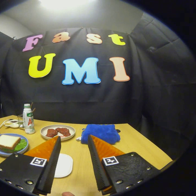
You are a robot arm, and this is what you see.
the leafy greens at (x=21, y=144) depth value: 20.1 centimetres
sensor-to-bench at (x=136, y=141) distance: 39.9 centimetres
point (x=77, y=97) to the leafy greens at (x=21, y=144) straight line: 61.8 centimetres
camera range gap point (x=55, y=76) over point (x=94, y=152): 65.5 centimetres
depth to point (x=77, y=97): 76.7 centimetres
farther one between point (x=111, y=75) and point (x=65, y=159): point (x=111, y=75)
point (x=37, y=112)–the bench at (x=136, y=141) distance: 85.9 centimetres
